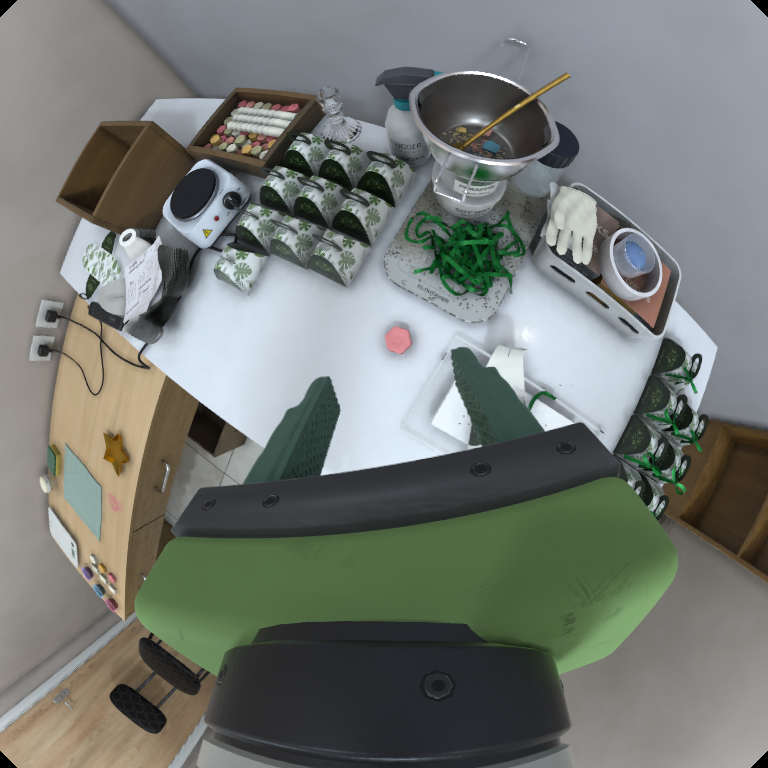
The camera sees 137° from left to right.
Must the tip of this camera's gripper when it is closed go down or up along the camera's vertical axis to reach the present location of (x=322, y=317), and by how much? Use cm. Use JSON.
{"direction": "up", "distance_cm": 9.2}

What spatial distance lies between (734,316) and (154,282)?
1085 mm

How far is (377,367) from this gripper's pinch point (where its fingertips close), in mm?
248

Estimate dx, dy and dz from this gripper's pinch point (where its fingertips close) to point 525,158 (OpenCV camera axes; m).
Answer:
(0.122, -0.202, 0.034)

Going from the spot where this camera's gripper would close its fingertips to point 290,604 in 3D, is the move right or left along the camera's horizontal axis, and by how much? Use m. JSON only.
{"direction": "left", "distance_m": 0.021}

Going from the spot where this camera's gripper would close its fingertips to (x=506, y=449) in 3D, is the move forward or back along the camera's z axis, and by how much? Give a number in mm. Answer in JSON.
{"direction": "back", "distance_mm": 116}

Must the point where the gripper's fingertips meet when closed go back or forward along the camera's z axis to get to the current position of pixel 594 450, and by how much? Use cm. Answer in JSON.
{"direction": "back", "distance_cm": 12.6}

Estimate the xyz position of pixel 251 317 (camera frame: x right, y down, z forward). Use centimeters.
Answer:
(-20.0, -10.1, 44.9)

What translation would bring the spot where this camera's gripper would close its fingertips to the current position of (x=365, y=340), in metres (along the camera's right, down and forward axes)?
(-0.031, -0.058, 0.247)

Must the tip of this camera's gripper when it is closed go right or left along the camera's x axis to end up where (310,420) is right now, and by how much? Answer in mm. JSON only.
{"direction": "left", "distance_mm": 38}

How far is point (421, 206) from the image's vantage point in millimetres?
406

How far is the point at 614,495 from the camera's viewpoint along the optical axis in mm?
46

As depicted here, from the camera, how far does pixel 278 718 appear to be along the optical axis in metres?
0.02

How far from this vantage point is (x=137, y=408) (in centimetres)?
59.9

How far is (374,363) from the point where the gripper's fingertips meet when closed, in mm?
249

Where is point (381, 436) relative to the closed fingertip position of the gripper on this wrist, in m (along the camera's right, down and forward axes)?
(-0.009, 0.074, 0.251)

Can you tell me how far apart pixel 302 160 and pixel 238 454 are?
3.837ft

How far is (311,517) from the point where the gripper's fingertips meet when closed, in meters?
0.13

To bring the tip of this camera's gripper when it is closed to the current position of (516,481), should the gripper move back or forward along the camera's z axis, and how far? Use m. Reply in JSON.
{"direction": "back", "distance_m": 0.126}

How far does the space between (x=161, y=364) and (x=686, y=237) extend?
0.95 metres
